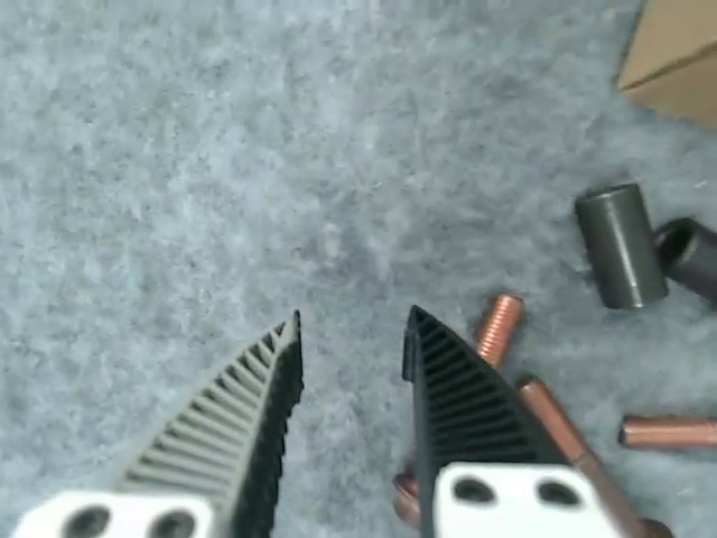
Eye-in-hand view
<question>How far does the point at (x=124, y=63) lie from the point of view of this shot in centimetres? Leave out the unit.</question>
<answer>13.9</answer>
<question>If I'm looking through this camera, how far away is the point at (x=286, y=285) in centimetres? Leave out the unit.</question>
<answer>14.6</answer>
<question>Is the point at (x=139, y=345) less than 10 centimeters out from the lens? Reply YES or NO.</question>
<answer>NO</answer>
